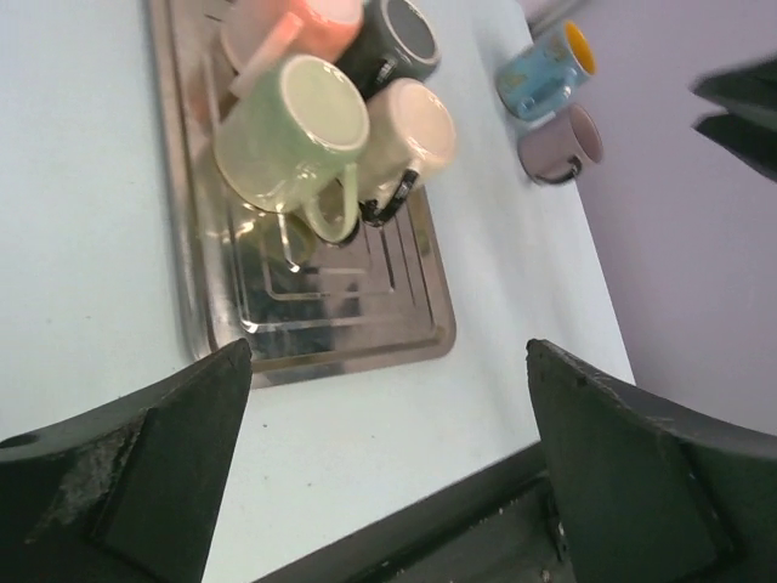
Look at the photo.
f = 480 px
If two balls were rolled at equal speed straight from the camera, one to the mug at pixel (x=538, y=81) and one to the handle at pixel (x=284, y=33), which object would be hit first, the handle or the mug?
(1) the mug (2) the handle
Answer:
(2) the handle
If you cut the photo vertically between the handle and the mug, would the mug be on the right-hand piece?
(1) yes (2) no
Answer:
(1) yes
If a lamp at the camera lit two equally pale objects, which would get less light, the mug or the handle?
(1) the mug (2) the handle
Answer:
(1) the mug
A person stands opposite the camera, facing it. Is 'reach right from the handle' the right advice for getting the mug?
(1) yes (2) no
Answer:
(2) no
